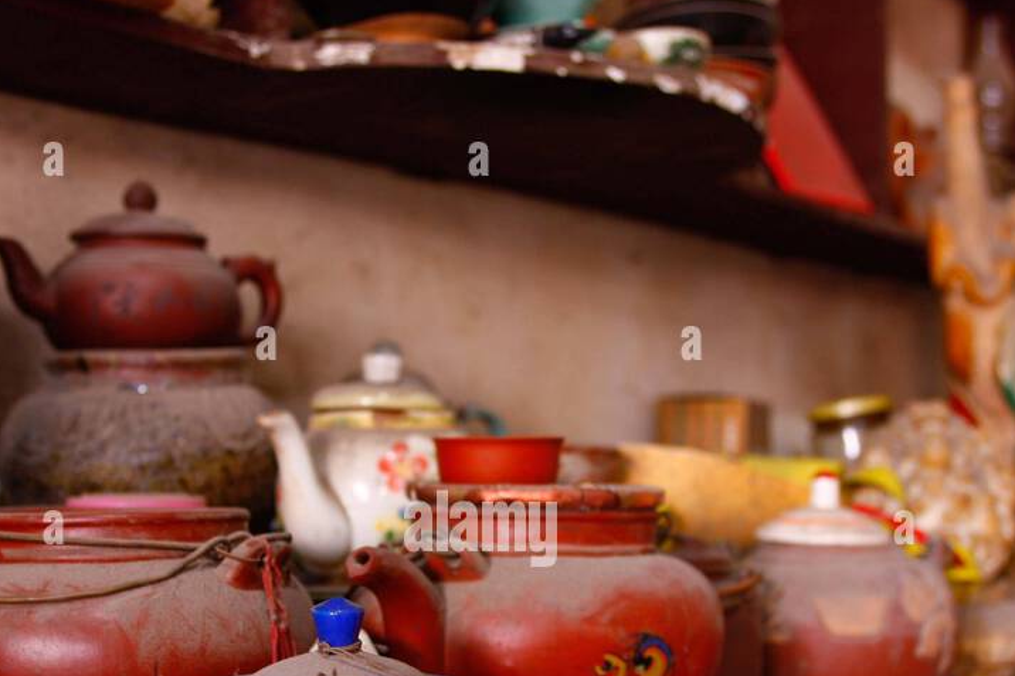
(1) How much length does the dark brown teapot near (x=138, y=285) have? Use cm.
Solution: 13.6
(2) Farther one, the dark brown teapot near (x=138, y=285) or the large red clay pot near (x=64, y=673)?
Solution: dark brown teapot
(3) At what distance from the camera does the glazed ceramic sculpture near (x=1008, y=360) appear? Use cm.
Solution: 147.4
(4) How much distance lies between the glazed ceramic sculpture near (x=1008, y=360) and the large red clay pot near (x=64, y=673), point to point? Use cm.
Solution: 86.4
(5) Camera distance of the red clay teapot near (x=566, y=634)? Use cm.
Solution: 92.1
